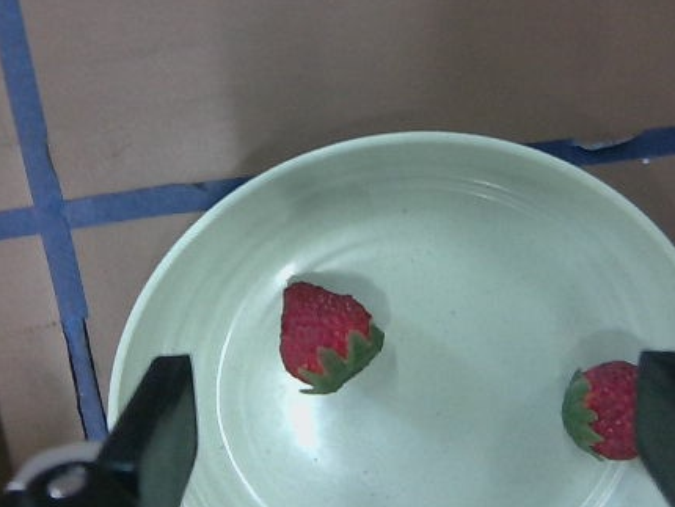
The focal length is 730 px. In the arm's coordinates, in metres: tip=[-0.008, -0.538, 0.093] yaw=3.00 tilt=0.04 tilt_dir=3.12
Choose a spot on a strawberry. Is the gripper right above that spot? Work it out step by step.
Strawberry: pixel (328, 339)
Going straight down, the gripper lands at: (392, 259)
Offset right in the image ≈ -0.021 m
Offset up in the image ≈ -0.018 m
Image right, in the arm's axes = (cos(yaw), sin(yaw)) = (cos(3.00), sin(3.00)) = (-0.990, 0.141)
Image up, in the arm's axes = (-sin(yaw), cos(yaw)) = (-0.141, -0.990)
Move = offset right · image right + offset up · image up = -0.021 · (-0.990, 0.141) + (-0.018) · (-0.141, -0.990) = (0.023, 0.015) m
Goal = tip + move = (-0.008, -0.538) + (0.023, 0.015) = (0.015, -0.523) m
Distance to move = √(0.023² + 0.015²) = 0.027 m
Lined up (within 0.02 m)? 0.027 ≥ 0.02, so no
